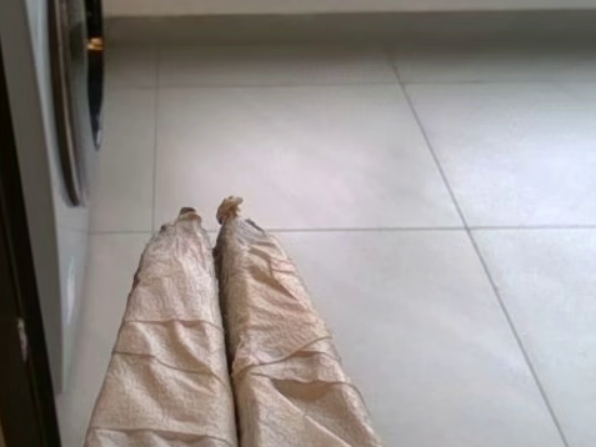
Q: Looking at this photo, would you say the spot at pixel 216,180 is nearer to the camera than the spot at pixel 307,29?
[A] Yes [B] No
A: [A]
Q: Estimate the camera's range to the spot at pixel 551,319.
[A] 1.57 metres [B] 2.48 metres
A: [A]
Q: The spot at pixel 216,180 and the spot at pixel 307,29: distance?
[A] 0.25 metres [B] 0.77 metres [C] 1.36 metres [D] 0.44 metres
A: [B]
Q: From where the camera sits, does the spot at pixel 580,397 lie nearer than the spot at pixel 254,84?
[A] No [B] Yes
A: [B]
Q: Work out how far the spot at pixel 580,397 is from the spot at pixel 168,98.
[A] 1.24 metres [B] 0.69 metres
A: [A]
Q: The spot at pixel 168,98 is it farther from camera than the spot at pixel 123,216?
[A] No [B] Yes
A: [B]
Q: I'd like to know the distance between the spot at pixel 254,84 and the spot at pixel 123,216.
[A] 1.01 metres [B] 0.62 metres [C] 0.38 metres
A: [B]
